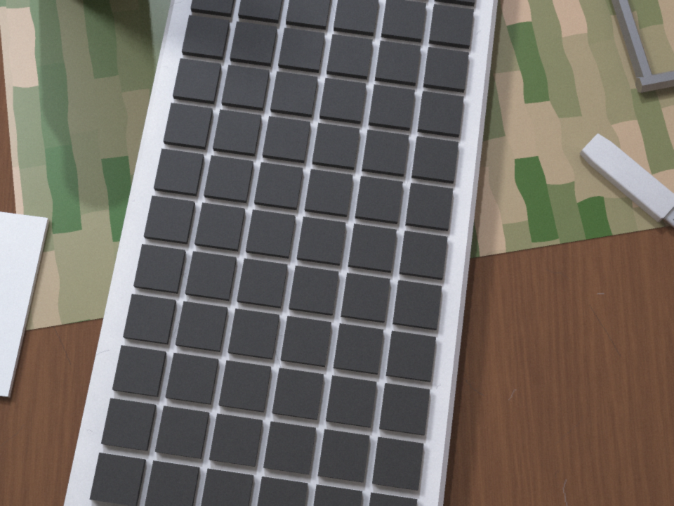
What's the as-the-crow-flies distance from the spot at pixel x=293, y=258 to the spot at pixel x=220, y=501? (in inches) Answer: 3.5 inches
So how far away from us is the spot at pixel x=183, y=372 in this picture? (in inches) Answer: 13.7 inches
At what distance from the camera does the spot at pixel x=0, y=71 appear? (in inches) Answer: 15.7 inches
Give me the depth of the spot at pixel x=220, y=501. (in inches) Answer: 13.2 inches
Let me know whether the spot at pixel x=173, y=477 is farther from the camera than 30 inches. Yes or no? Answer: No
does the spot at pixel x=175, y=213 sit further than 30 inches away from the lens
Yes or no? Answer: No
How far is it from the spot at pixel x=175, y=213 over to the spot at pixel x=392, y=154? (in inches) Answer: 3.3 inches
Camera distance of the spot at pixel x=392, y=154? (in inches) Answer: 14.6 inches
